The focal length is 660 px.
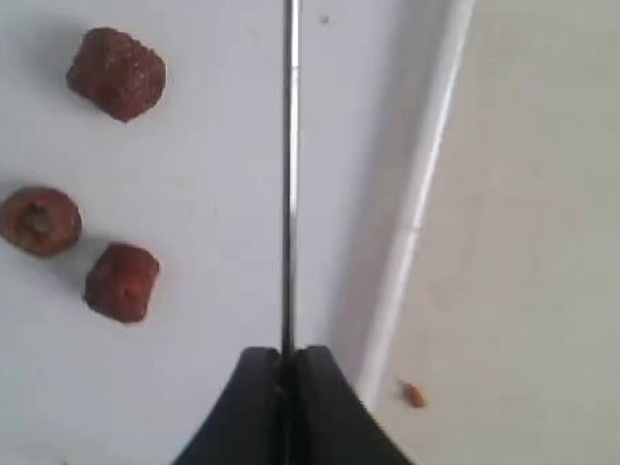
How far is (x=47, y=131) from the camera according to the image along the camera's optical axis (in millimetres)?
218

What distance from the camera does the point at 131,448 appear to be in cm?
23.7

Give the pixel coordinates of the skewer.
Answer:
[290,117]

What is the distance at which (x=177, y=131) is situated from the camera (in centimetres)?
21.5

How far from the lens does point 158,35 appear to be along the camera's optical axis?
0.686 ft

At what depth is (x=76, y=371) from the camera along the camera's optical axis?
0.765 feet

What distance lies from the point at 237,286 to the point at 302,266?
0.91 inches

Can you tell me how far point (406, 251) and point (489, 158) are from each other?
1.54 inches

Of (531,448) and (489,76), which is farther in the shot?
(531,448)

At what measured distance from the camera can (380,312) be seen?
21.5cm

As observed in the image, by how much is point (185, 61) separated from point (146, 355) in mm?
101

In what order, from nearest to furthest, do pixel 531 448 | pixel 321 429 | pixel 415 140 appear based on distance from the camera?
pixel 321 429, pixel 415 140, pixel 531 448

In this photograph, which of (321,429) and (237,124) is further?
(237,124)

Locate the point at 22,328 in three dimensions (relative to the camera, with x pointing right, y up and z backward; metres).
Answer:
(-0.101, -0.034, -0.232)

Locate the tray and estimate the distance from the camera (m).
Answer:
(204,158), 0.216 m

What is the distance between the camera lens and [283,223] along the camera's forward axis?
217mm

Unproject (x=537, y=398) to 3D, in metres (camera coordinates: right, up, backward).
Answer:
(0.074, -0.054, -0.225)

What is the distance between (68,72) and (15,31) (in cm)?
3.2

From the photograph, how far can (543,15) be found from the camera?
201 mm

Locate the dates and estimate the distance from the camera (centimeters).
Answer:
[38,220], 20.8 centimeters
